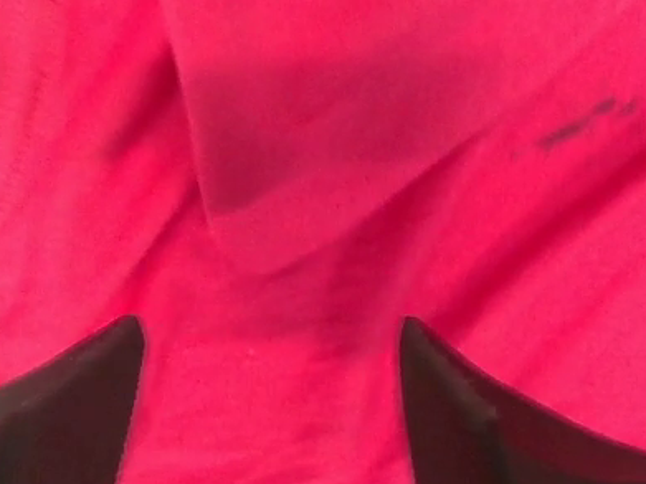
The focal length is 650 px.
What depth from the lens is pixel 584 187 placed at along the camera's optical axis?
0.224 metres

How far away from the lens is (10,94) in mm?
183

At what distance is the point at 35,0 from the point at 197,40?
45 mm

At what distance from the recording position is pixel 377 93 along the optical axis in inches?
7.93

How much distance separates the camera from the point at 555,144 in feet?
0.714

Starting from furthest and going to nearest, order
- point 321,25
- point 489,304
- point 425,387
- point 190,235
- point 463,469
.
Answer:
point 489,304 → point 190,235 → point 321,25 → point 425,387 → point 463,469

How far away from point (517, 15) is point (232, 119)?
91mm

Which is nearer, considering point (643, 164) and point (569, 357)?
point (643, 164)

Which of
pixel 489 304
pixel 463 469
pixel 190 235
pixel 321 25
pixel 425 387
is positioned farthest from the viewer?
pixel 489 304

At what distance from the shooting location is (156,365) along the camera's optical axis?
22.8cm

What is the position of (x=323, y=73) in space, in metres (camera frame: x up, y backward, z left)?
(0.051, -0.196, 0.000)

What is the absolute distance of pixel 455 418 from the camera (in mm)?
94

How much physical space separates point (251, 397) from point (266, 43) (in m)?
0.126

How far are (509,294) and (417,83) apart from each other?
8.5cm

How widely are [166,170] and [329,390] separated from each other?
101 millimetres

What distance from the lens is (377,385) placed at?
0.799 ft

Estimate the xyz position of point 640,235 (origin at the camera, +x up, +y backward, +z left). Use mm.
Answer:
(2, -236, -113)

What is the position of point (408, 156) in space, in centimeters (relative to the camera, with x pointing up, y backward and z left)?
(2.7, -20.8, -2.7)

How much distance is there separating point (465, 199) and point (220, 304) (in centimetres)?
9.0

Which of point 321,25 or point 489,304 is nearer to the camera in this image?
point 321,25

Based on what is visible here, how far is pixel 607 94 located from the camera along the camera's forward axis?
214 mm

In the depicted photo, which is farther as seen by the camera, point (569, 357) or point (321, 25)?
point (569, 357)

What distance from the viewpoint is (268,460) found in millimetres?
250
